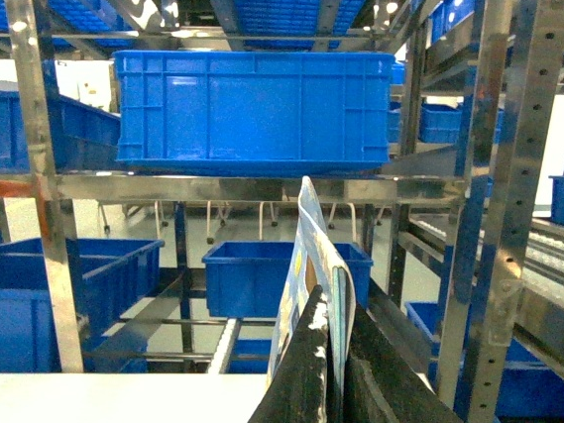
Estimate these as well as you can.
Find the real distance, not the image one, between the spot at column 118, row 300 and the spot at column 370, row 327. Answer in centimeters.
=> approximately 111.5 cm
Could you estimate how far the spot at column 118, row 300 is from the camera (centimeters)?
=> approximately 107.3 cm
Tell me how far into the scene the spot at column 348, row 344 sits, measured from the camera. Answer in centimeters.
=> approximately 7.6 cm
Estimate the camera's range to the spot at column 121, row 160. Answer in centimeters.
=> approximately 61.3 cm
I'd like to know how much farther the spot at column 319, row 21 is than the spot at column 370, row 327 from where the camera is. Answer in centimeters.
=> approximately 87.2 cm
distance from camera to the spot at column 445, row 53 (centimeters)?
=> approximately 101.2 cm
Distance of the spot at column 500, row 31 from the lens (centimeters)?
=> approximately 56.9 cm
